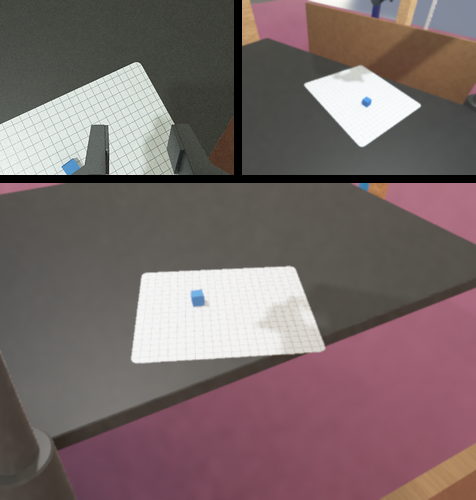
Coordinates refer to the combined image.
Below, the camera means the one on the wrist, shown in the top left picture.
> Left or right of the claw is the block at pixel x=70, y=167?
left
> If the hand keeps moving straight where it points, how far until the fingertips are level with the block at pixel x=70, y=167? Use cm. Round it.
~16 cm
